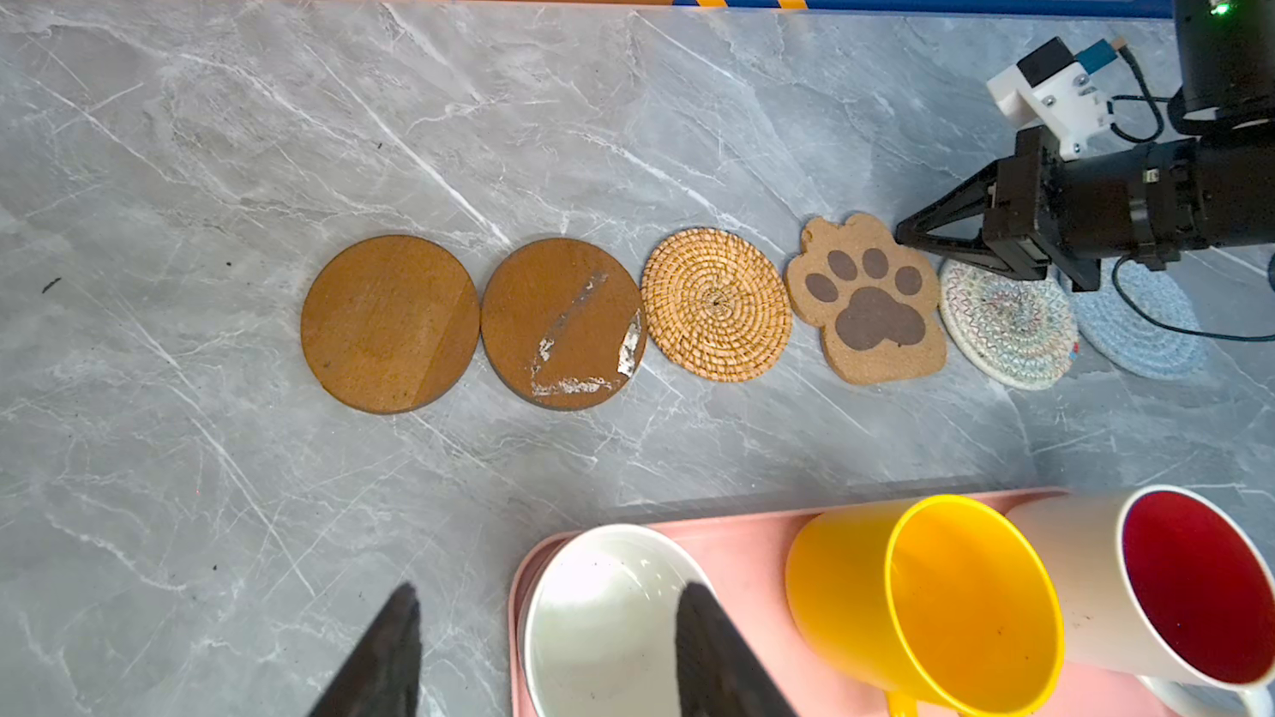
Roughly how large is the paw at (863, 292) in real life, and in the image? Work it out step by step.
Actual span ≈ 11.9 cm
Edges: (852, 216), (877, 382)
Apparent span = √((877 − 852)² + (382 − 216)²) = 168 px
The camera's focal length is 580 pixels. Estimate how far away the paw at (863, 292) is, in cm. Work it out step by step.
Depth = focal length × actual span ÷ apparent span = 580 × 11.9 ÷ 168 = 41.1 cm
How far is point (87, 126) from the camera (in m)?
0.400
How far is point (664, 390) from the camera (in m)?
0.374
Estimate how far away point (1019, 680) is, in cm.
24.7
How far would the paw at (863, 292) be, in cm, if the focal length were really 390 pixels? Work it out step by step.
Depth = focal length × actual span ÷ apparent span = 390 × 11.9 ÷ 168 = 27.6 cm
